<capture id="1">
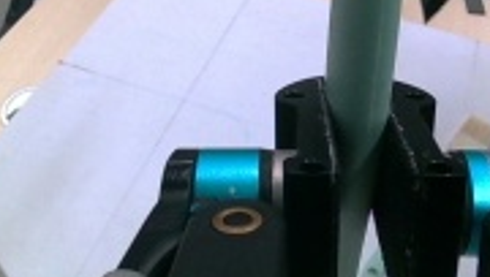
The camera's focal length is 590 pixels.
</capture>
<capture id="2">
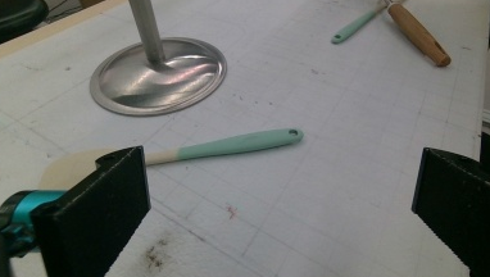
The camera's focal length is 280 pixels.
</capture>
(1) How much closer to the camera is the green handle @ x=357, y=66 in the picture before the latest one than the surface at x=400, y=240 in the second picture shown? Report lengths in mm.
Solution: 86
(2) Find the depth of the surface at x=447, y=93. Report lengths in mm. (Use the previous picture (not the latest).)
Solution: 561
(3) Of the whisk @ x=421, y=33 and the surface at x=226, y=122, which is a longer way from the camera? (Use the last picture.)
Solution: whisk @ x=421, y=33
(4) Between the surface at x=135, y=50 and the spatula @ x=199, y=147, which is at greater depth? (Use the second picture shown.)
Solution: surface at x=135, y=50
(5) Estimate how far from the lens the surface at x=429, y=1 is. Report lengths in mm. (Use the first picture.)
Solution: 364
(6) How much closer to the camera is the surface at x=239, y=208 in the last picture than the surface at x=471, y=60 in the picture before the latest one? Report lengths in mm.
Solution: 390
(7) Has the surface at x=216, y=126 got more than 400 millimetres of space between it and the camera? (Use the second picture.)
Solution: nope
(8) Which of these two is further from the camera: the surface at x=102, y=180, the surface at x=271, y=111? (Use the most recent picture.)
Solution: surface at x=271, y=111
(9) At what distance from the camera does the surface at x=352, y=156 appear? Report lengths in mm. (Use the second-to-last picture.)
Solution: 97
